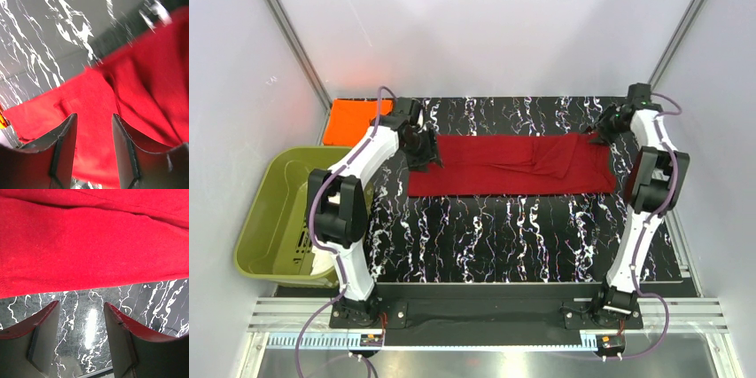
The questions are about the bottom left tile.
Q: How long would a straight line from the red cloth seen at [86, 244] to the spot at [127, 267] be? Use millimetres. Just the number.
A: 93
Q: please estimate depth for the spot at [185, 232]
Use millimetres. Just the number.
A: 287
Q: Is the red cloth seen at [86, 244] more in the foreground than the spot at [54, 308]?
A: Nope.
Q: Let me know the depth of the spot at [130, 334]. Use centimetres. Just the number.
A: 7.3
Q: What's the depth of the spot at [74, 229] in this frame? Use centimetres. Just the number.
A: 20.5
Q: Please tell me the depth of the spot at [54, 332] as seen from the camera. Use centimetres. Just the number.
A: 12.0
